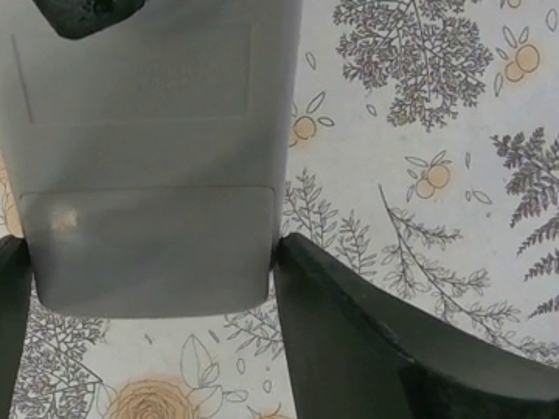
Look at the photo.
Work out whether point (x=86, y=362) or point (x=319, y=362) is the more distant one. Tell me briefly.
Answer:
From the camera's viewpoint, the farther of point (x=86, y=362) and point (x=319, y=362) is point (x=86, y=362).
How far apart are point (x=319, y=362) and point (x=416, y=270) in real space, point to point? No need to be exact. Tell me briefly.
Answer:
The actual distance between point (x=319, y=362) and point (x=416, y=270) is close to 202mm.
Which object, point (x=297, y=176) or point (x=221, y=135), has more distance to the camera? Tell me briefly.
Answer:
When point (x=297, y=176) and point (x=221, y=135) are compared by camera distance, the farther is point (x=297, y=176).
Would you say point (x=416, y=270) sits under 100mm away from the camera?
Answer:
No
